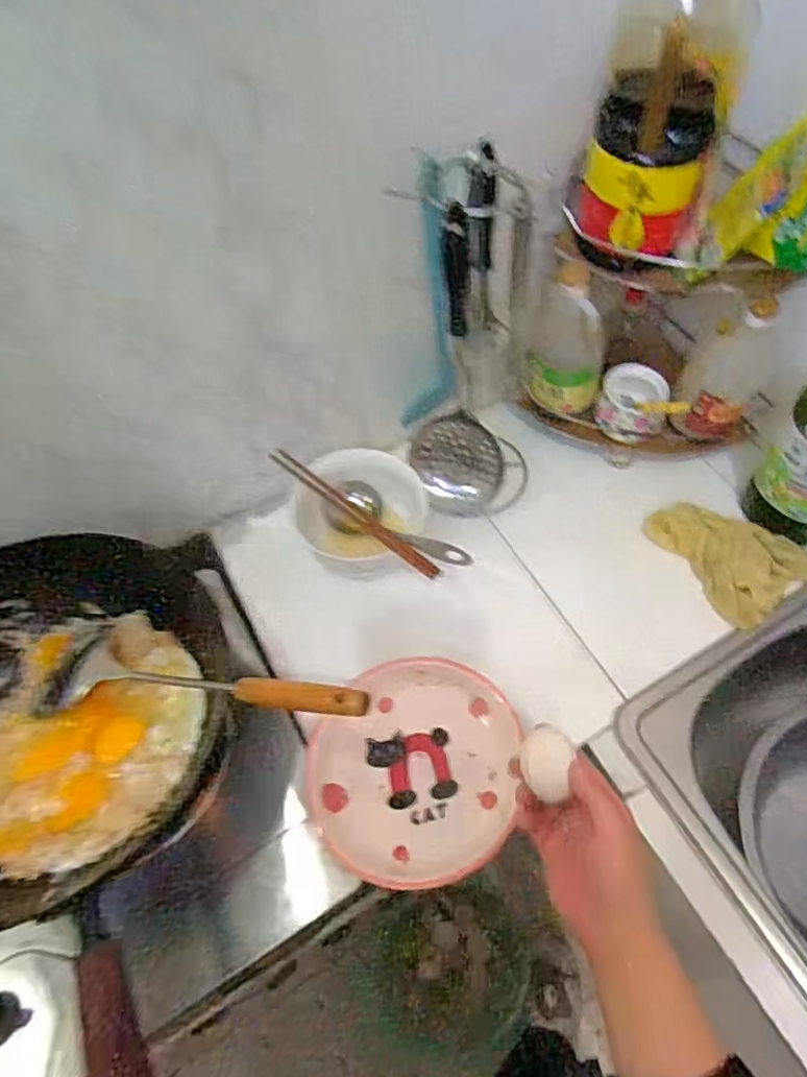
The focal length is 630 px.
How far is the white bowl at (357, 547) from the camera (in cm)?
74.2
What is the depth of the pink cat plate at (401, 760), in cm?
61.9
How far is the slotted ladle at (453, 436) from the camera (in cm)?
65.0
